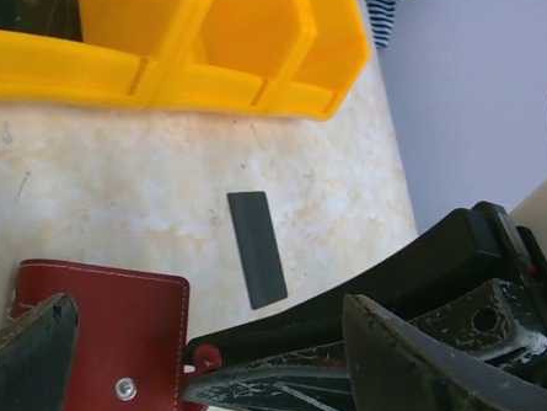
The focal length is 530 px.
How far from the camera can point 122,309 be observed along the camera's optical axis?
0.711ft

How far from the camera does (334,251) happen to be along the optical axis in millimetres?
510

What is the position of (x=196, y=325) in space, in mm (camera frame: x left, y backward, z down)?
(48, -317, 73)

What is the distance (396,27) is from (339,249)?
0.464m

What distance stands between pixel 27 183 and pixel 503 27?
0.712 m

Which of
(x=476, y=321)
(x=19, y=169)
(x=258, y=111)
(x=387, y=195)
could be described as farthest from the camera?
(x=387, y=195)

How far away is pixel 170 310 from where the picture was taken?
0.227 m

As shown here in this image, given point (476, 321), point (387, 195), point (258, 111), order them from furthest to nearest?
point (387, 195) > point (258, 111) > point (476, 321)

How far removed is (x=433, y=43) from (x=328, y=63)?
16.40 inches

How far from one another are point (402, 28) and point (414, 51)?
1.58 inches

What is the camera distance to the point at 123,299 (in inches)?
8.59

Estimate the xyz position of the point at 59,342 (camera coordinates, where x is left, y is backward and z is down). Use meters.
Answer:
(0.053, -0.126, 0.034)

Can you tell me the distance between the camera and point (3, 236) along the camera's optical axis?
22.2 centimetres

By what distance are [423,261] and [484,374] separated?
0.325 feet

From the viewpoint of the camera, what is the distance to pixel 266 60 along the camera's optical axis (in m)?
0.367

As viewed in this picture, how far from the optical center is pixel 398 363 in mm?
107

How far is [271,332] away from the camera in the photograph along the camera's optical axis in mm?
201

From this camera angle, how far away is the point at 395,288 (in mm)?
193

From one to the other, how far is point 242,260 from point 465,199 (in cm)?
51.1

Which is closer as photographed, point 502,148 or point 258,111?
point 258,111

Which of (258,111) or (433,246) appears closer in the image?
(433,246)

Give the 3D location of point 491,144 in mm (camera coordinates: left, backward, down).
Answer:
(-295, -776, -82)

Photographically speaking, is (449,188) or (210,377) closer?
(210,377)
